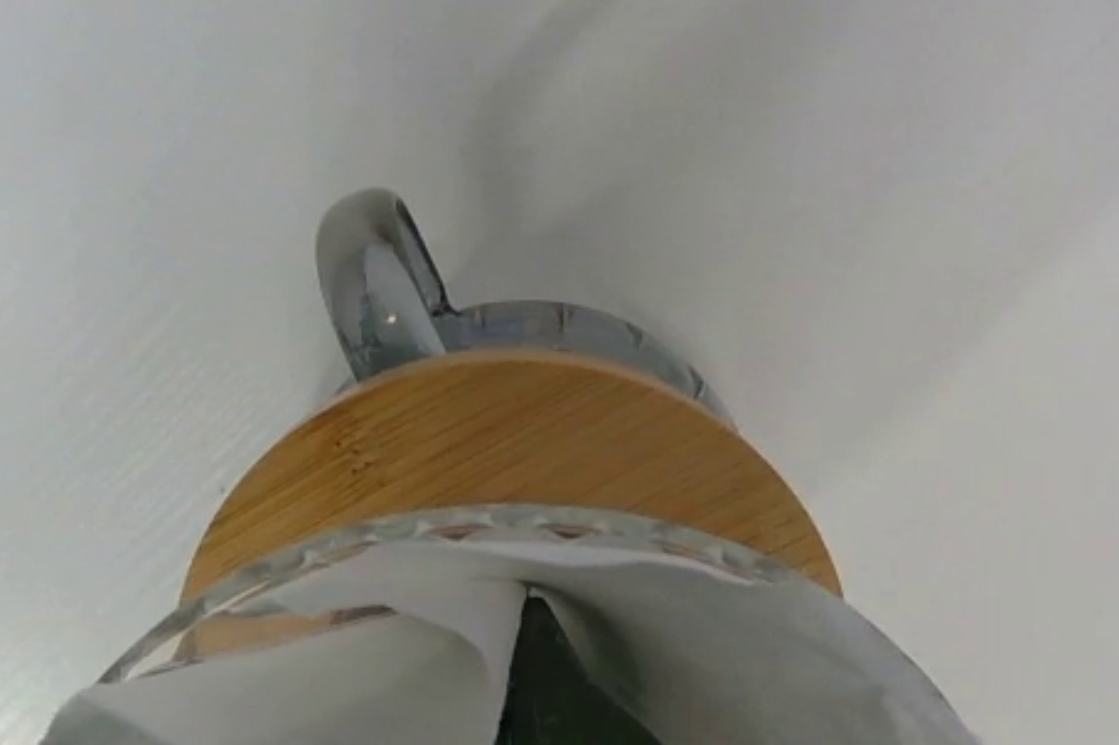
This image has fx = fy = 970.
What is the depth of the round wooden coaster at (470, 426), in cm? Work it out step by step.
Real size ≈ 7.4 cm
Opposite edges: (246, 474), (772, 470)
Size in pixels = √((772 − 246)² + (474 − 470)²) = 526 px
Depth = focal length × real size / size in pixels = 970 × 7.4 / 526 = 13.6 cm
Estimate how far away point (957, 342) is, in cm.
23.7
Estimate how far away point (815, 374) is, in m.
0.24
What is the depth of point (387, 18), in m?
0.21
